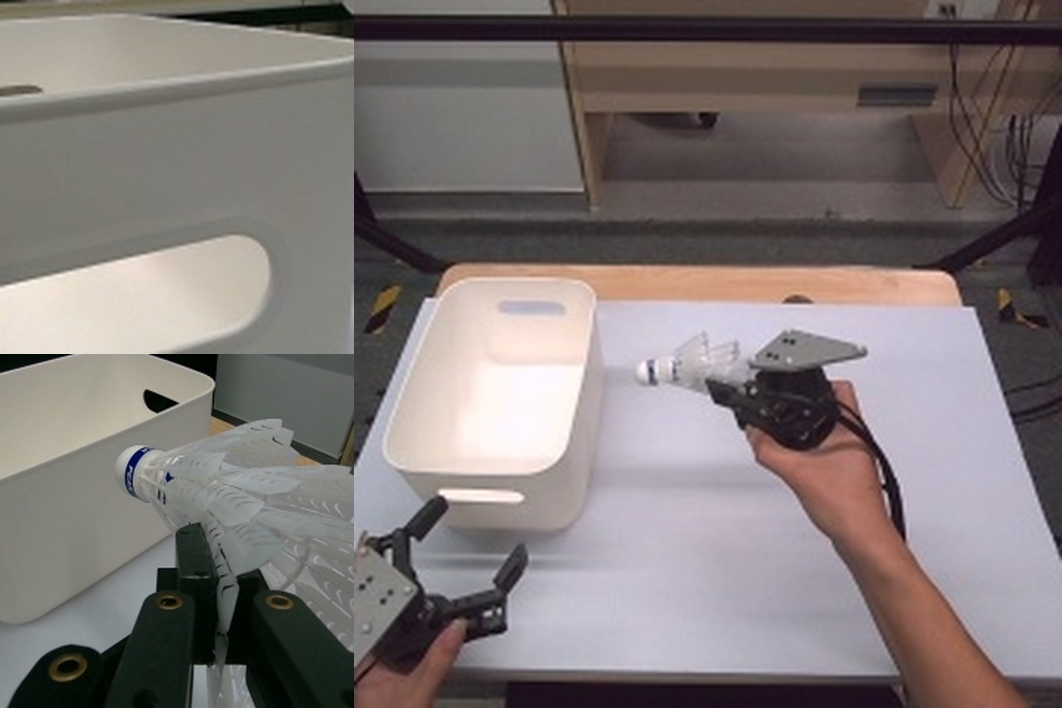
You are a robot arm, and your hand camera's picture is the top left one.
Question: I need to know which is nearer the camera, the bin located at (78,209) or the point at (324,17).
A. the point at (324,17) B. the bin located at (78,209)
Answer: B.

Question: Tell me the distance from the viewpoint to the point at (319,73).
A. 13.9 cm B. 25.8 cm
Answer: A.

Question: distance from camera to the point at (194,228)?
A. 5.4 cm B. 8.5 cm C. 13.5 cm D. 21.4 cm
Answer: C.

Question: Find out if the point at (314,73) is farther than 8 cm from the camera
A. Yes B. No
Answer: A.

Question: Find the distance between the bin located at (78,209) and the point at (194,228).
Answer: 2.7 cm.

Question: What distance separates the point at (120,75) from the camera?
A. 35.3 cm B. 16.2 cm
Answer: A.

